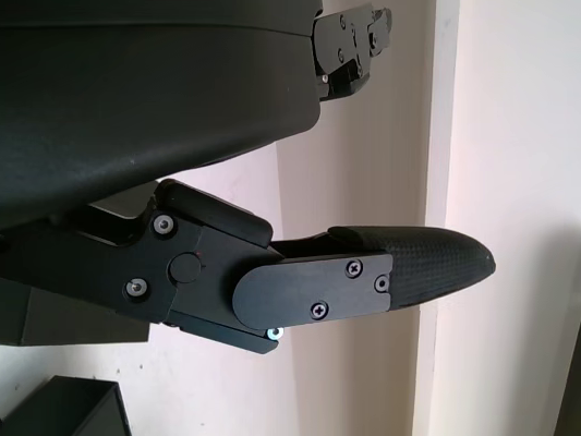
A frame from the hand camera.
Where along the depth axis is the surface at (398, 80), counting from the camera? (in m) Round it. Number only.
0.56

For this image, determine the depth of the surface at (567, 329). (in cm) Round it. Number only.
64

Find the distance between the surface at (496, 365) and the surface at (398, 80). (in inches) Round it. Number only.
18

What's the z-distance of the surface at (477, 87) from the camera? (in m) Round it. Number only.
0.54

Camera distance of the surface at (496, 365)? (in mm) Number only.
670

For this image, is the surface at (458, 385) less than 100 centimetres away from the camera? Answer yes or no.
yes

